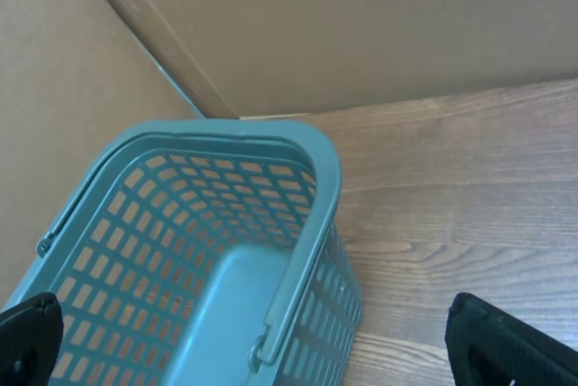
Input: The basket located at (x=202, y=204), left of the hand or right of it?
Output: left
Input: What's the distance from my viewpoint to the basket? (Unit: inches)
Output: 19.7 inches
